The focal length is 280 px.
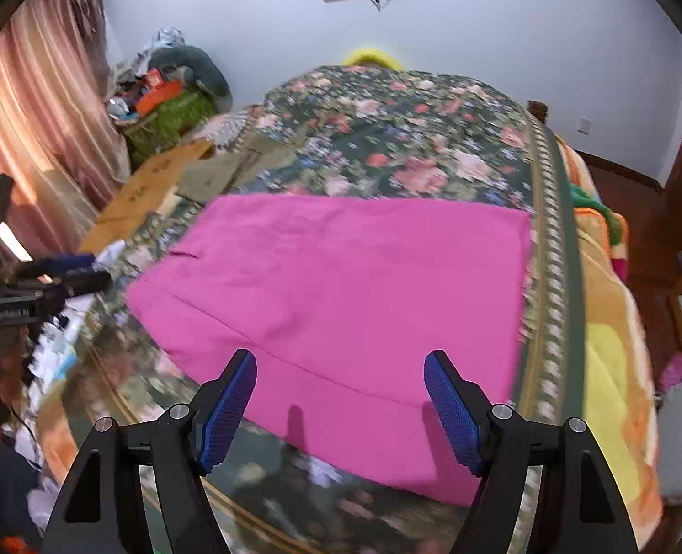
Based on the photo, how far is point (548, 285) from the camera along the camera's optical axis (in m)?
0.222

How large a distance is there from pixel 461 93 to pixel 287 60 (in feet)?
4.037

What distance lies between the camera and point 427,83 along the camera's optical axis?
554 mm

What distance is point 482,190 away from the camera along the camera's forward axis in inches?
11.75

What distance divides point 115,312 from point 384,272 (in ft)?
0.991

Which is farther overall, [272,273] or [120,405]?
[272,273]

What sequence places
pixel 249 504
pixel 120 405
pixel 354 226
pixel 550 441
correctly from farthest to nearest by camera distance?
pixel 354 226 > pixel 120 405 > pixel 249 504 > pixel 550 441

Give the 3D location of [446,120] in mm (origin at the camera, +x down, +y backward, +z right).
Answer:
(-283, -427, 189)

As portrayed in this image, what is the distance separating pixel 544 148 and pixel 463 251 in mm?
301

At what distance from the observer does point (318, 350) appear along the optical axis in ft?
0.641

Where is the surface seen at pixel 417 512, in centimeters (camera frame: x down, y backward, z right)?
(13.2, -11.4, 4.4)

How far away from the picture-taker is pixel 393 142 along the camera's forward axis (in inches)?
14.57

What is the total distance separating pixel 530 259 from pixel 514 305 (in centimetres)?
7.2

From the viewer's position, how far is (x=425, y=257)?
245 mm

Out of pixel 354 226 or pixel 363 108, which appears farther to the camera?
pixel 363 108

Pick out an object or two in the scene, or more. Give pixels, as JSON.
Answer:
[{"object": "striped blanket", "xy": [612, 348]}]

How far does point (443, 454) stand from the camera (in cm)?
13.9

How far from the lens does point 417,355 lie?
19.1 centimetres
